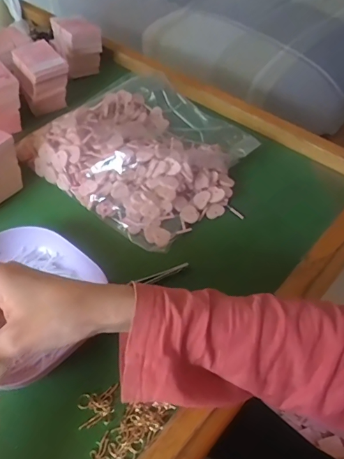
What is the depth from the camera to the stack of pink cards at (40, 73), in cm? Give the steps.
Opposite edges: (30, 42), (58, 110)
Actual size across the line of sight ≈ 9.9 cm
Size in the image = √((58 - 30)² + (110 - 42)²) = 74 px
Focal length ≈ 420 px
Depth = focal length × actual size / size in the image = 420 × 9.9 / 74 = 56.2 cm
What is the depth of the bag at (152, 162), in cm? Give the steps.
Opposite edges: (73, 108), (222, 215)
Actual size across the line of sight ≈ 21.9 cm
Size in the image = √((222 - 73)² + (215 - 108)²) = 183 px
Depth = focal length × actual size / size in the image = 420 × 21.9 / 183 = 50.3 cm
